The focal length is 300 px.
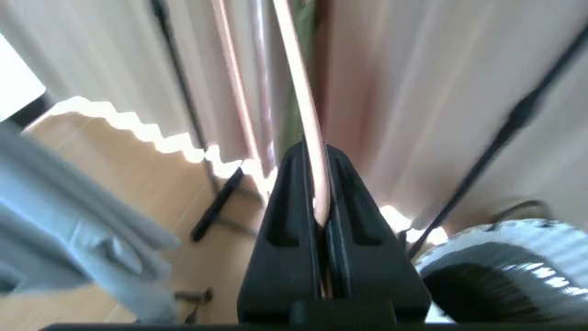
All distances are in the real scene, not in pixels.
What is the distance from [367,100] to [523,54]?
347 mm

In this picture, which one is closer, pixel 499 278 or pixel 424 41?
pixel 424 41

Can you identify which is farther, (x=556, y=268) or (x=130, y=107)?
(x=130, y=107)

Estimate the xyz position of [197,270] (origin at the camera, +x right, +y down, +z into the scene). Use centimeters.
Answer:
(-34.4, 37.5, 107.3)

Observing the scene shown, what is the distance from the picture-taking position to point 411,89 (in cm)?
75.5

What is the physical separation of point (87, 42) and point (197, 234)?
779 mm

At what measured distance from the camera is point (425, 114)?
2.631 ft

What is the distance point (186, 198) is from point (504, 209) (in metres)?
1.14

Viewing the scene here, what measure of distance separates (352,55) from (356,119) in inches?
8.40

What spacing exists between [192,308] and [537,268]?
1.04 meters

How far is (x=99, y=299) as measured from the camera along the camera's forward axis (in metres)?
1.00

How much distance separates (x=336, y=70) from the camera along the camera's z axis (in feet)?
2.54

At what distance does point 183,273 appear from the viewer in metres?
1.07

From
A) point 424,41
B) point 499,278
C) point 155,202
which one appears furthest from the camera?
point 155,202

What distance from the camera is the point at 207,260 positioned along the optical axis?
1.09 metres

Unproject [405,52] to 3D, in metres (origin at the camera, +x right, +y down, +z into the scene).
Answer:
(0.258, -0.259, 0.679)

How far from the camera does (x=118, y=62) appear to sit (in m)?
1.00

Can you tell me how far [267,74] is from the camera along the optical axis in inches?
32.05

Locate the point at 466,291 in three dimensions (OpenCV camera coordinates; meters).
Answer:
(0.558, 0.400, 0.954)

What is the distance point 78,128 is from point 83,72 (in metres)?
0.41

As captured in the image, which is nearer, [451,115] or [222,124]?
[451,115]

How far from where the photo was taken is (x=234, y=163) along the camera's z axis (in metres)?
1.31

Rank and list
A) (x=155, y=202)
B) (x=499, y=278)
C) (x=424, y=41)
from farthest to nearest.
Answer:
1. (x=155, y=202)
2. (x=499, y=278)
3. (x=424, y=41)
